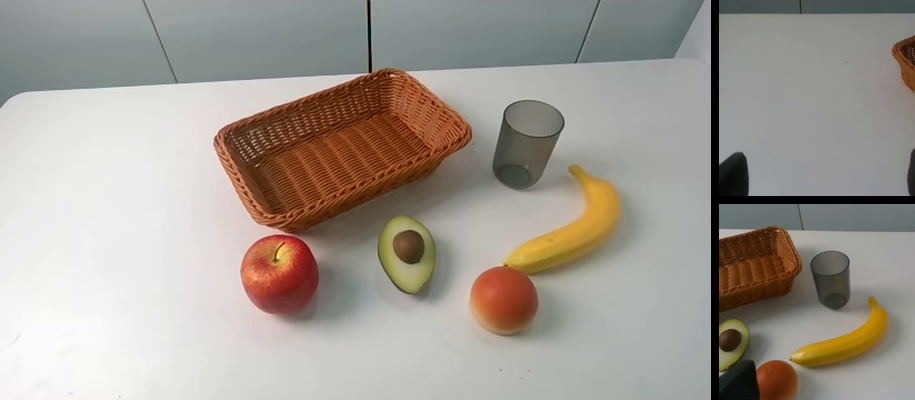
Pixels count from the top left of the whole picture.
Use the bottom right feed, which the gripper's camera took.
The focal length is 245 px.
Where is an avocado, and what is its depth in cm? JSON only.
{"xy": [729, 343], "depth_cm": 40.2}
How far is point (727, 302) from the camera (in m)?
0.470
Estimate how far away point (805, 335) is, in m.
0.451
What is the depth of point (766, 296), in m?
0.508
